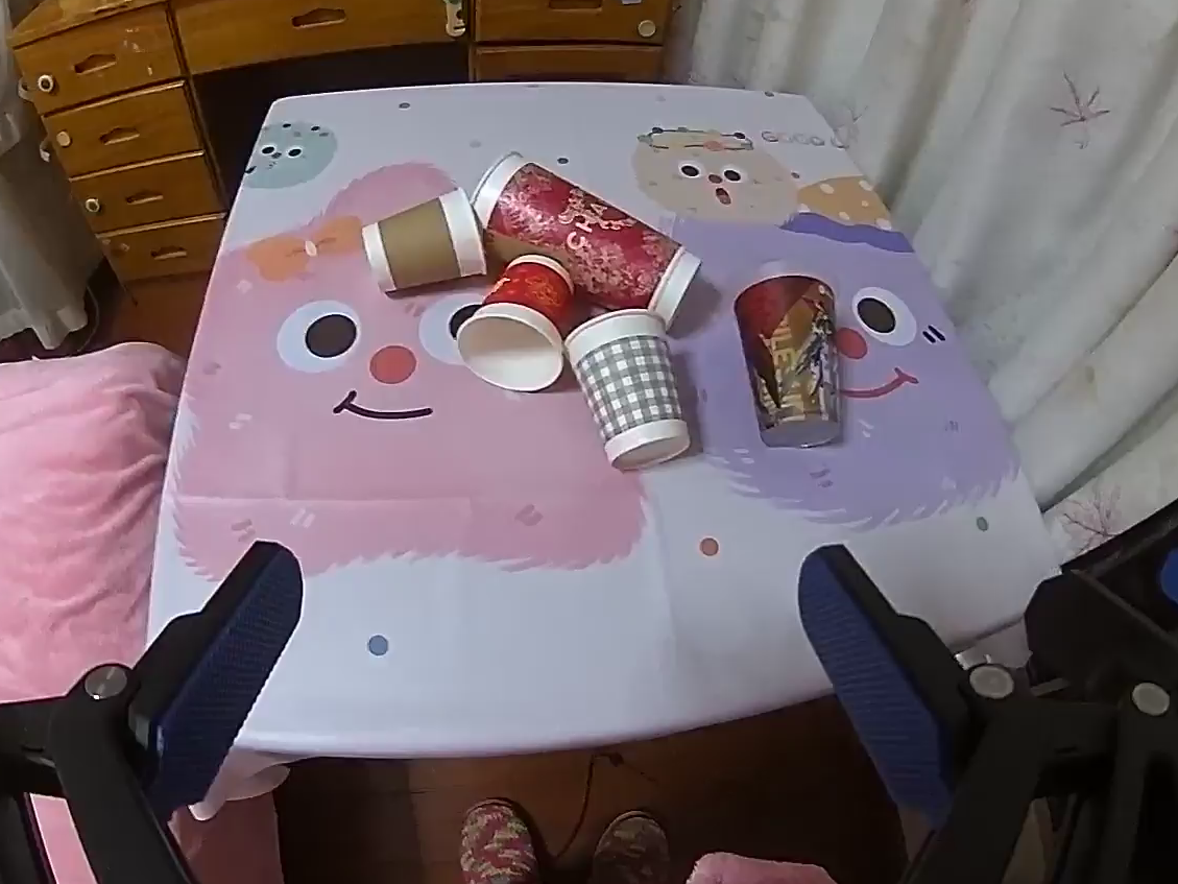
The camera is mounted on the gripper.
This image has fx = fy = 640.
The actual distance between the tall red patterned cup at (586, 237) and the dark printed cup at (790, 352) is close to 17 centimetres.
In the depth comparison of the brown cup at (427, 242) and the cartoon cloth at (466, 618), the closer one is the cartoon cloth.
Ranking the grey checked cup at (630, 383) and the tall red patterned cup at (586, 237) by depth, the farther comes out as the tall red patterned cup.
The brown cup at (427, 242) has a width of 9 centimetres.
The real-world length of the grey checked cup at (630, 383) comes to approximately 10 centimetres.
The distance separating the white curtain at (1040, 13) and the brown cup at (427, 242) is roughly 54 centimetres.
The camera sees the dark printed cup at (790, 352) at a depth of 42 centimetres.
In reality, the grey checked cup at (630, 383) is 6 centimetres wide.
